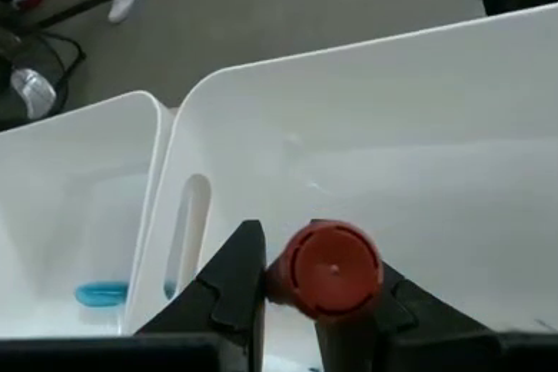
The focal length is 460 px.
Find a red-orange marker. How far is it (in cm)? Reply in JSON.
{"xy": [334, 265], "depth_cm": 6.7}
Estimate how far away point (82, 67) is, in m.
2.19
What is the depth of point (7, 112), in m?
1.99
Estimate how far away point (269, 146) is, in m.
0.23
